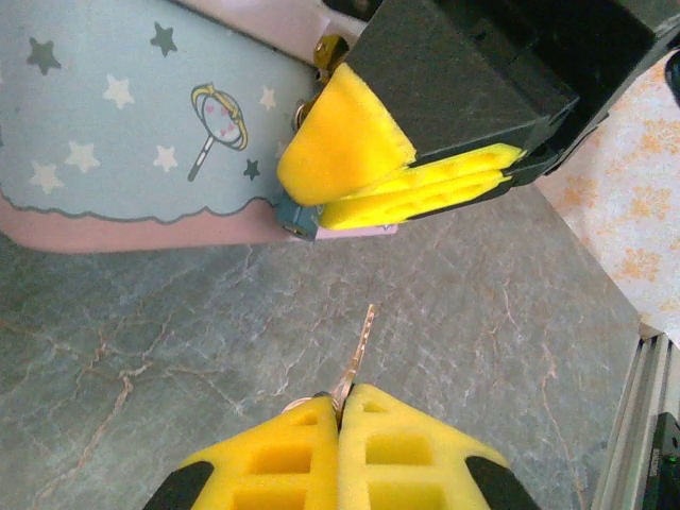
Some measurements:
Pixel [137, 443] and pixel [199, 292] differ in depth, and the closer of them is pixel [137, 443].
Of pixel [300, 353] and pixel [571, 392], the one with the larger depth is pixel [571, 392].
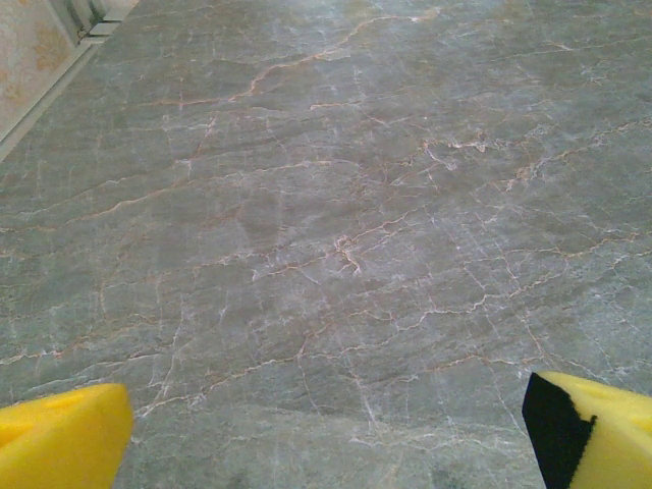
Pixel [54, 61] and pixel [605, 402] differ in depth, and the closer of them is pixel [605, 402].
Of pixel [109, 109] and pixel [139, 179], the one with the larger depth is pixel [109, 109].
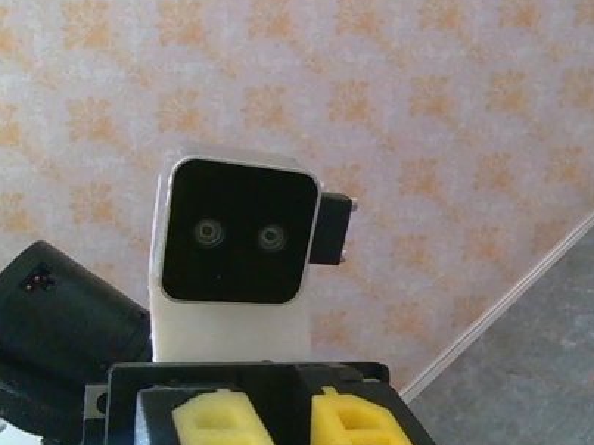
Pixel [168, 233] and pixel [425, 419] differ in depth, and the closer of them is pixel [168, 233].
